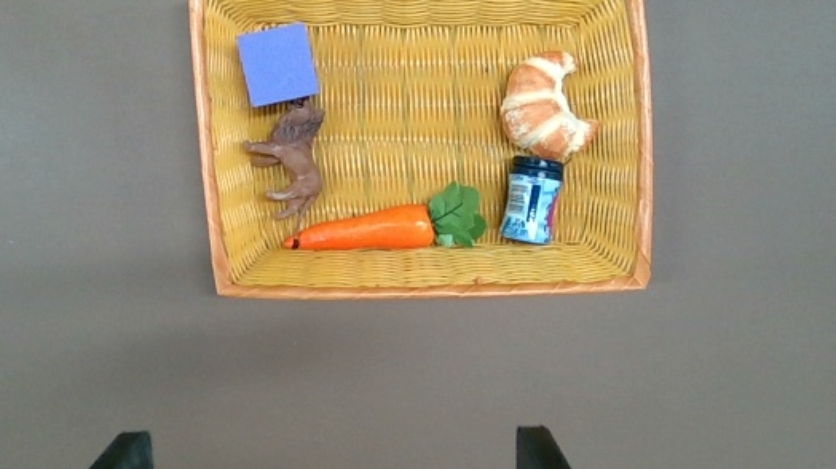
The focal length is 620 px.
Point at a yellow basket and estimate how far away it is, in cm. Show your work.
Pixel: (391, 37)
Edge pixels: (199, 137), (651, 127)
Size in pixels = √((651 − 199)² + (137 − 127)²) = 452 px
Physical size ≈ 39.4 cm
Depth = focal length × physical size ÷ size in pixels = 620 × 39.4 ÷ 452 = 54.0 cm
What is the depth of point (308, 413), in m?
0.612
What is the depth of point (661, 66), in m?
0.596
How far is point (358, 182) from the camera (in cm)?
59.9
